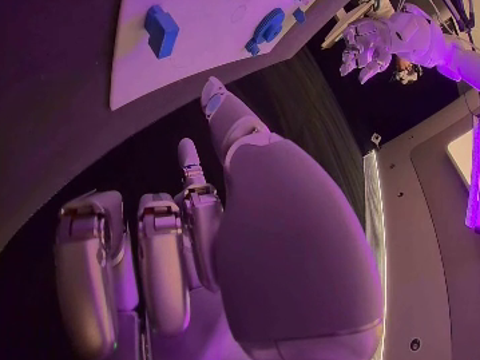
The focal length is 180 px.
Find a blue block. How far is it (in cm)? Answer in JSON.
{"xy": [161, 26], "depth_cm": 9.3}
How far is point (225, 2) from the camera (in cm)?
14.5
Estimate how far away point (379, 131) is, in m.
2.309
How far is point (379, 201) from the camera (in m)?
1.684
